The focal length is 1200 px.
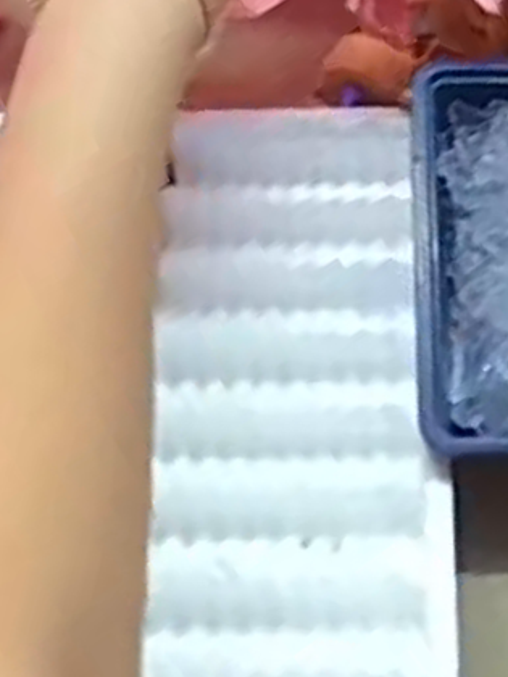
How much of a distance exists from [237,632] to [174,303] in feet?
0.47

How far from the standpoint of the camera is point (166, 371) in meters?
0.49

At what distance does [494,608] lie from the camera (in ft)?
1.41

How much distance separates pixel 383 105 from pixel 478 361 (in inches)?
5.51

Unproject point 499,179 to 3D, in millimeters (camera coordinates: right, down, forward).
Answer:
(95, -61, 455)

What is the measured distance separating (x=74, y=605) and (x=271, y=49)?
1.573ft

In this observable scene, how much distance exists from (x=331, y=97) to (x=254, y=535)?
0.21 metres

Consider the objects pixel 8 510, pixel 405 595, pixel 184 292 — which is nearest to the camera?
pixel 8 510

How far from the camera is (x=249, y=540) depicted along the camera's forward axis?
453mm

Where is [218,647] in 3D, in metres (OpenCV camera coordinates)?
(-0.012, 0.109, 0.431)

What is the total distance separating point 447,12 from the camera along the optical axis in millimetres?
525

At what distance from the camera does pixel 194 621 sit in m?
0.43

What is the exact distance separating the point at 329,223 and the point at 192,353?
0.272 ft

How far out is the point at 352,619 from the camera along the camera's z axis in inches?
16.98

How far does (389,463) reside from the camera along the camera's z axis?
453mm

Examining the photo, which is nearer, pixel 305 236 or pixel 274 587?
pixel 274 587

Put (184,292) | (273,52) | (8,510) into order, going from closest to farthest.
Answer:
(8,510) → (184,292) → (273,52)

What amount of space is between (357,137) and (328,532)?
0.18 metres

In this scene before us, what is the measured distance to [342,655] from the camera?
42.6 centimetres

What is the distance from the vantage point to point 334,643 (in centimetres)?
42.9

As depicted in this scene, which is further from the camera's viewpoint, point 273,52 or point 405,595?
point 273,52

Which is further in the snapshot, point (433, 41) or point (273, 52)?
point (273, 52)

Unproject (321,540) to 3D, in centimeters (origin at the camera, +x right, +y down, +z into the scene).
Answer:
(2.5, 7.5, 44.7)
